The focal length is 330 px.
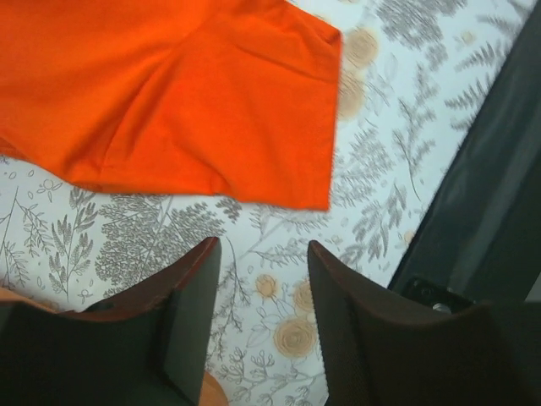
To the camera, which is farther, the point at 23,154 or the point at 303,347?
the point at 303,347

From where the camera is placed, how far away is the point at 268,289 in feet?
0.96

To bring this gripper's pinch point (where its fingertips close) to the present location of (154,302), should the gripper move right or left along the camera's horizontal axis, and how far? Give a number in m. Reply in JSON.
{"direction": "left", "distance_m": 0.024}

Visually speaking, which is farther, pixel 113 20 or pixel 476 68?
pixel 476 68

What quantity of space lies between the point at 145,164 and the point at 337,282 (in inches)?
8.48

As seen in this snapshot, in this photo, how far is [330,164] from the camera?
0.28m

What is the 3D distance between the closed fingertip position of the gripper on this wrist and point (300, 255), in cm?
14.7

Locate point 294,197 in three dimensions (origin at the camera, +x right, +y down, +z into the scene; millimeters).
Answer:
(26, -7, 279)

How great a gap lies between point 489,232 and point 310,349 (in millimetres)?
193

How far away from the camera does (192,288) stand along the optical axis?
99 mm

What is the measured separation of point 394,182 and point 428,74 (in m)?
0.09

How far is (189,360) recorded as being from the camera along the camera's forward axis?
0.10m

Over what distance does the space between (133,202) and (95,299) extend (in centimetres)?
9.2

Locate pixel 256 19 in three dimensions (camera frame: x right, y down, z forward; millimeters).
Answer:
(-6, -146, 257)

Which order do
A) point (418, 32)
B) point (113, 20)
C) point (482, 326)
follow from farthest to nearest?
point (418, 32), point (113, 20), point (482, 326)

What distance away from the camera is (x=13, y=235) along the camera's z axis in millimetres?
277

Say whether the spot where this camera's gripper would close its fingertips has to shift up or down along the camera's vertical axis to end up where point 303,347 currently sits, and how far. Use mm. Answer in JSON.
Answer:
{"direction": "down", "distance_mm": 111}

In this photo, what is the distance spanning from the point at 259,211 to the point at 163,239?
3.34 inches

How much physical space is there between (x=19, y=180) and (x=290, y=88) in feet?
0.77

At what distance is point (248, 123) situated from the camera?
267 millimetres

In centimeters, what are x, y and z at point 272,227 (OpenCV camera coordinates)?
(0.8, 1.8, 28.6)

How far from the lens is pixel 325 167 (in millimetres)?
278

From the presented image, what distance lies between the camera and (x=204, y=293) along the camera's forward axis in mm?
118

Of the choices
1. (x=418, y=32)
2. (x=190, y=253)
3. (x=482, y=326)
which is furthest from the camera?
(x=418, y=32)

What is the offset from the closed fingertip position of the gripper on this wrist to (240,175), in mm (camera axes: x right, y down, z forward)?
(-18, -43, 122)

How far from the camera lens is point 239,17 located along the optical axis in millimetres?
256

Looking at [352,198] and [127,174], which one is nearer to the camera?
[127,174]
